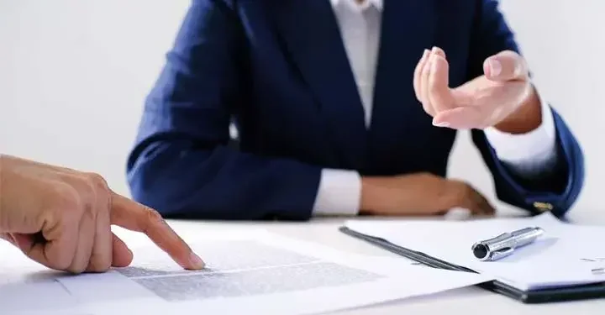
### how far is it the silver pen seen at (505, 244) to pixel (555, 152)
Give it in m. A rough figure will do. Number only.
0.6

### Along the viewing direction, how far away is the silver pen? Give it in m. A rough figure will do. Number only.
1.3

### Of the two, pixel (118, 253) and pixel (155, 165), which one is farther back?
pixel (155, 165)

### Roughly how far is pixel (552, 149) from pixel (155, 165) in the actual scene? Give it in m. A rough figure will do. Number only.
0.7

### does pixel (555, 152) exceed 3.7 meters in distance from the camera
Answer yes or no.
no

### How far away does pixel (552, 149) sit from the point where this was shot? Give it in m. A rough figure will do. Number only.
1.8

